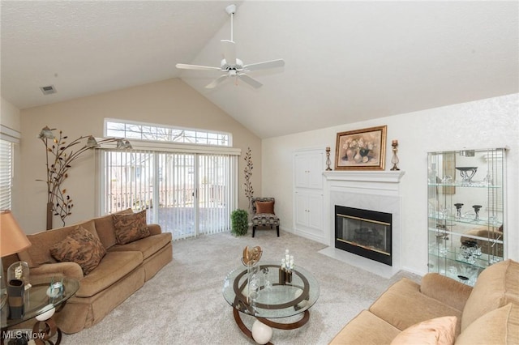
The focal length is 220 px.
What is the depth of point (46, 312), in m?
1.738
